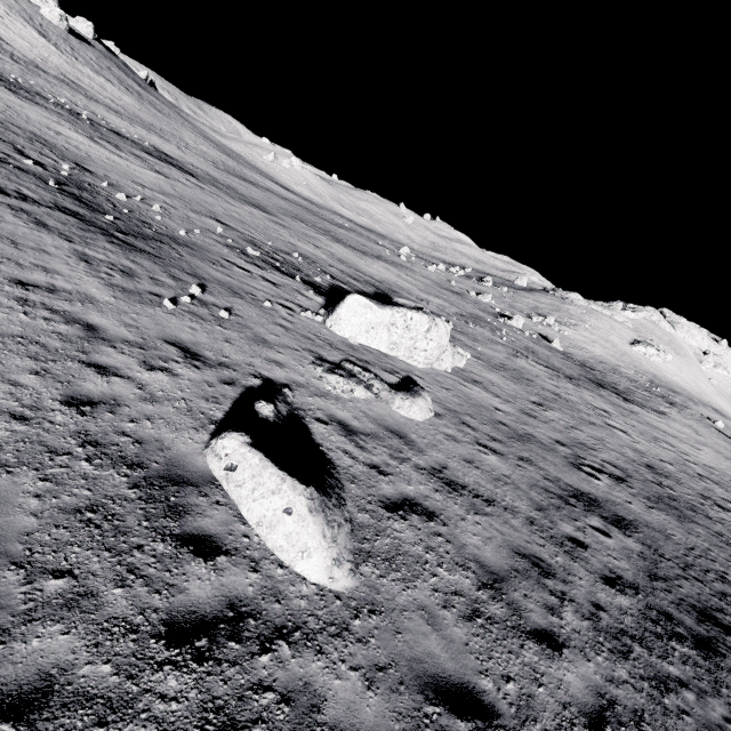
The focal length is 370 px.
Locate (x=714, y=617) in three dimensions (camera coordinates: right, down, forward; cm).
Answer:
(900, 650, 943)

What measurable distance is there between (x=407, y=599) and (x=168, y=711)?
3.31 m

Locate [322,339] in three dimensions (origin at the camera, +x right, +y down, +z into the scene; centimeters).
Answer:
(-155, -93, 1325)

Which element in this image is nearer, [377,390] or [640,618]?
[640,618]

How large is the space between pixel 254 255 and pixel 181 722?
60.7 feet

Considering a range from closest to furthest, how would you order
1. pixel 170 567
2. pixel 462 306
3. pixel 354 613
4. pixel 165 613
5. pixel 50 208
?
1. pixel 165 613
2. pixel 170 567
3. pixel 354 613
4. pixel 50 208
5. pixel 462 306

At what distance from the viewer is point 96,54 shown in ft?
198

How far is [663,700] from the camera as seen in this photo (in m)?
6.16

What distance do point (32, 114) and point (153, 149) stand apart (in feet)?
40.5

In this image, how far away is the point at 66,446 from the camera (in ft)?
17.1

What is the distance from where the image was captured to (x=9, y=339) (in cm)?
642

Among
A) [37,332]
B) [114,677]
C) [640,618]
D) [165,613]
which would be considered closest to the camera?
[114,677]

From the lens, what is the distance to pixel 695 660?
24.7ft

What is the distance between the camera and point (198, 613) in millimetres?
4137

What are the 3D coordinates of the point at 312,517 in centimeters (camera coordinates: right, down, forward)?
(-79, 227, 545)

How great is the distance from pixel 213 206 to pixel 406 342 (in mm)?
18108

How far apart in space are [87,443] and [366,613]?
15.5ft

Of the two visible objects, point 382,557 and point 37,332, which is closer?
point 382,557

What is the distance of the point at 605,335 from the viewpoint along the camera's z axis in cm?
7612

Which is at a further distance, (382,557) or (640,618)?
(640,618)

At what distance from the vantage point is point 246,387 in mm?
8461

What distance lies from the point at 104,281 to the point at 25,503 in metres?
7.07

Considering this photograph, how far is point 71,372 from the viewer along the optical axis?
21.1 feet
